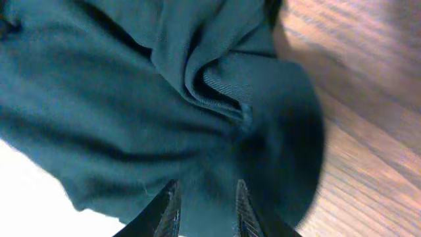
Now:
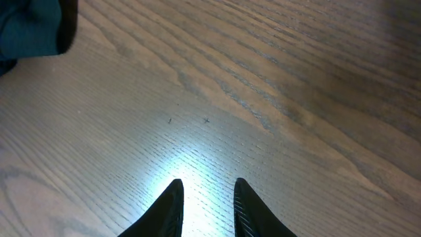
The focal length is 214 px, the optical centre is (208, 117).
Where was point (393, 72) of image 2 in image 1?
out of view
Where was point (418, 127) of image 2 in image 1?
out of view
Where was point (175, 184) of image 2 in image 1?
on the gripper
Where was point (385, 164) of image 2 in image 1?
out of view
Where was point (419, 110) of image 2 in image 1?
out of view
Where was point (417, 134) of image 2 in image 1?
out of view
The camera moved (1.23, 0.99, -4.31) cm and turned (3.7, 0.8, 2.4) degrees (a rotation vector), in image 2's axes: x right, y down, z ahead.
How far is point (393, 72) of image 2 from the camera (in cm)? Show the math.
In image 1: out of view, so can't triangulate
Depth ≈ 16.6 cm
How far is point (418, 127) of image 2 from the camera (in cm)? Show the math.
In image 1: out of view, so can't triangulate
Depth ≈ 16.2 cm
